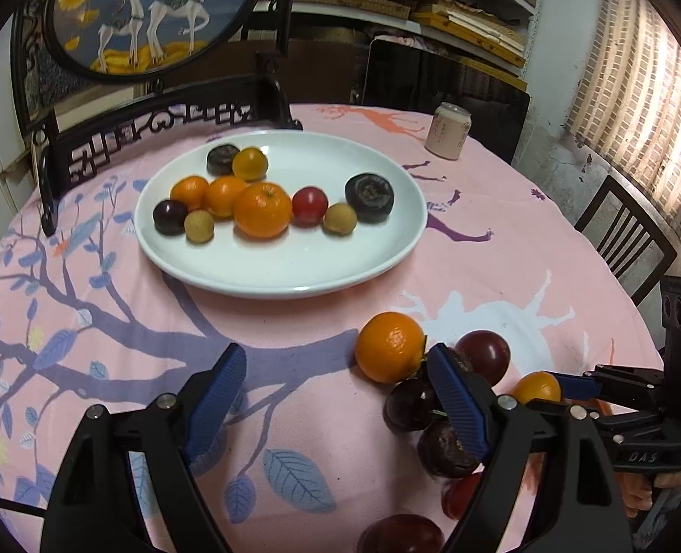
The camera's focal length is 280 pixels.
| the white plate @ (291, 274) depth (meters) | 0.191 |
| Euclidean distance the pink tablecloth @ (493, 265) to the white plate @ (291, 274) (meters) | 0.193 |
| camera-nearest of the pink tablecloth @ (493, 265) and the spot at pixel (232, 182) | spot at pixel (232, 182) |
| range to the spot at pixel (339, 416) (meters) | 0.138 |
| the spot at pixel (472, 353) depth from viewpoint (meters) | 0.145 |
